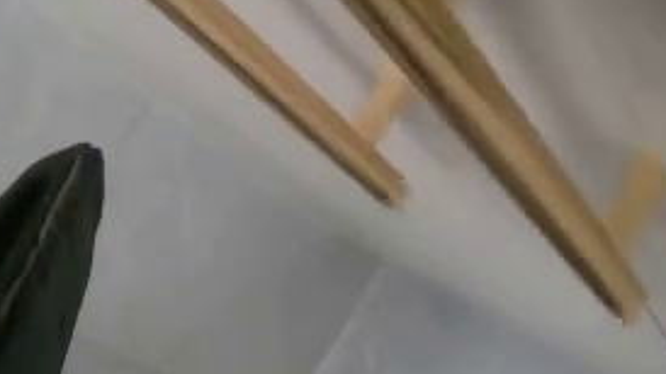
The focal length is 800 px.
Estimate how far from the lens the surface at (392, 302) is. Answer in inches. Tell me briefly. -> Roughly 34.9 in from the viewpoint.
Let me know the depth of the surface at (339, 268). Answer in inches. Answer in a sentence. -> It's about 32.7 in away.
From where this photo was taken, how far away is the surface at (436, 71) (inches)? Tell me briefly. -> 4.7 in, roughly.
Distance, the surface at (375, 275) to the surface at (341, 358) (inches)? Answer in a sentence. -> It's about 4.0 in.
The surface at (334, 270) — depth (inches)? Tell me briefly. -> Roughly 32.5 in from the viewpoint.
Find the distance between the surface at (375, 275) and the camera. Answer in inches. Tell me briefly. -> Depth: 34.2 in.
